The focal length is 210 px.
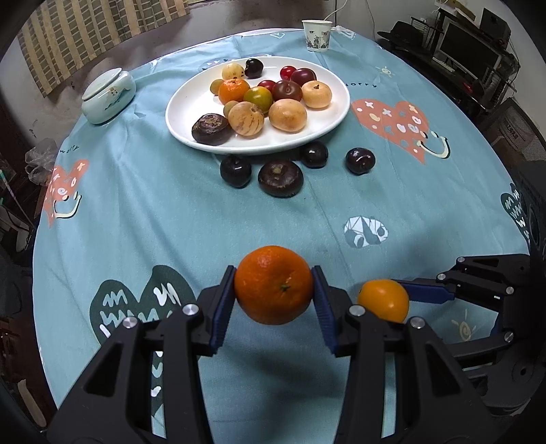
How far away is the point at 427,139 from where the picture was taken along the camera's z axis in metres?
0.246

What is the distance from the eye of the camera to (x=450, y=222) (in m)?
0.187

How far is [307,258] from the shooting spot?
0.594 feet

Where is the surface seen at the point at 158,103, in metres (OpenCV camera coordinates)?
(-0.210, -0.208, 0.303)

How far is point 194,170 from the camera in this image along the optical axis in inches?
8.88

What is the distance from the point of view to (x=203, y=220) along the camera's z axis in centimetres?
20.0

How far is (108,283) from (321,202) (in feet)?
0.812

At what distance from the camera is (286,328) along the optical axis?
153 millimetres

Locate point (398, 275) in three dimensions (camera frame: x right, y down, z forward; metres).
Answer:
(0.119, 0.056, 0.168)

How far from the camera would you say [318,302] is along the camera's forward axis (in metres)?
0.098

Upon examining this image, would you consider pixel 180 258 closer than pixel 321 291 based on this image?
No

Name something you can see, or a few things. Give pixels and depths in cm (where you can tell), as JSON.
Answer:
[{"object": "blue patterned cloth", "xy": [143, 191], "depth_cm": 21.7}, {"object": "paper cup", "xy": [316, 34]}, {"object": "white oval plate", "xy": [191, 113], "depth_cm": 26.5}, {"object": "pale lidded ceramic jar", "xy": [108, 95]}, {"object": "dimpled orange mandarin", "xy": [273, 284], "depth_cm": 9.8}]

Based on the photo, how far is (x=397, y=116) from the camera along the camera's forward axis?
0.263 metres

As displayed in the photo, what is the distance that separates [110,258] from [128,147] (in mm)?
174

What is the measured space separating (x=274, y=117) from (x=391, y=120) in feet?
0.614

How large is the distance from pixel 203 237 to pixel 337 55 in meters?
0.486

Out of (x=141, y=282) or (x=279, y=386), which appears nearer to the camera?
(x=279, y=386)
